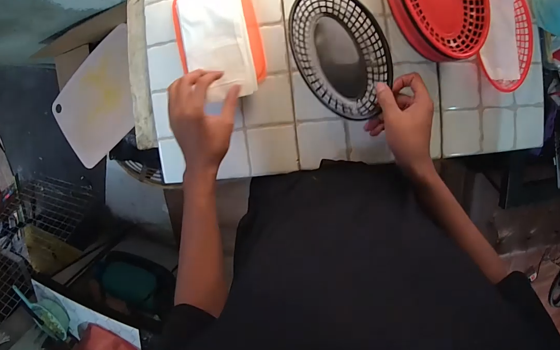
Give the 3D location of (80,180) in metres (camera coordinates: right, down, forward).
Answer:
(-1.176, 0.047, 1.611)

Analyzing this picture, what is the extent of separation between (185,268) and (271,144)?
0.796 feet

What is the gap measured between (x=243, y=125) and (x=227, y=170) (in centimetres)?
8.4

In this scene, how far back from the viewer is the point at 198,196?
1.406 ft

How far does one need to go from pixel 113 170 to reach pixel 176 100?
1403 millimetres

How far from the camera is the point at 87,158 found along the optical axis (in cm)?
74.8

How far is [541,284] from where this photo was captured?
1.550 metres

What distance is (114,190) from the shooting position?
1.600 meters

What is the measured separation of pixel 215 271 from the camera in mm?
436

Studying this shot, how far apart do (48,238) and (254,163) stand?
61.15 inches

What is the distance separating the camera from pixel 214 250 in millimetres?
438

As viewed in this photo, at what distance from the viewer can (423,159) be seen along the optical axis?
0.384m

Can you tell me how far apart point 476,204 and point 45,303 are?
170.9 cm

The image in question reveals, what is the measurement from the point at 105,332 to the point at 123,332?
0.073 m

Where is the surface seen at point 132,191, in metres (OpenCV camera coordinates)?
(-0.793, 0.098, 1.591)

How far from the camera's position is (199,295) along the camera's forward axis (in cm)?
41.1

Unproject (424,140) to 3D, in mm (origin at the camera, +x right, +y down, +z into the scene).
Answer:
(187, -43, 383)

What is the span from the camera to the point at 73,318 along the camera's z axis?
0.911m
